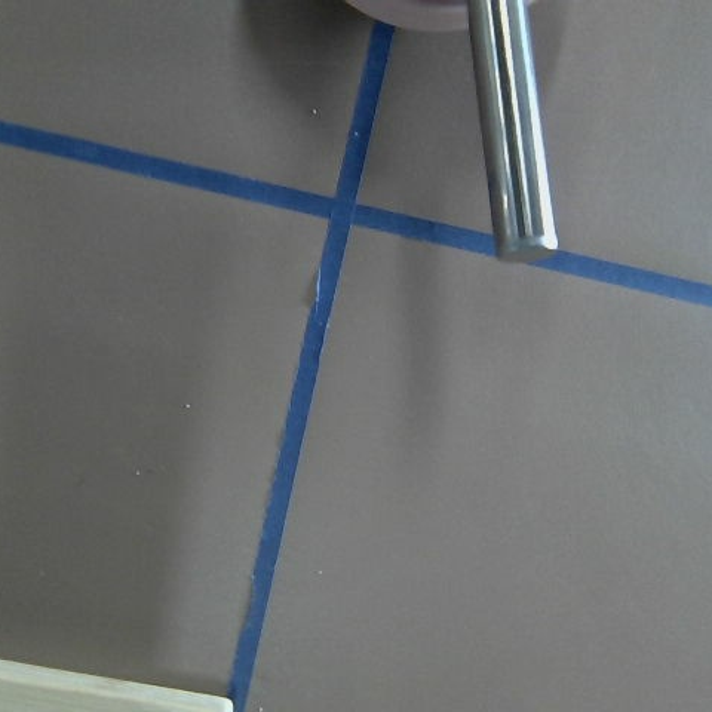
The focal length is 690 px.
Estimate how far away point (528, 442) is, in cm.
32.9
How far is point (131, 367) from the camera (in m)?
0.32
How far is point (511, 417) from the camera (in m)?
0.33
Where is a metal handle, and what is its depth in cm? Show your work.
Location: (511, 134)
Edges: (482, 133), (541, 125)
Size in the image = sqrt((541 - 482)^2 + (133 - 125)^2) = 60 px
True size ≈ 1.8 cm
Distance = focal length * true size / size in the image = 690 * 1.8 / 60 = 20.7 cm
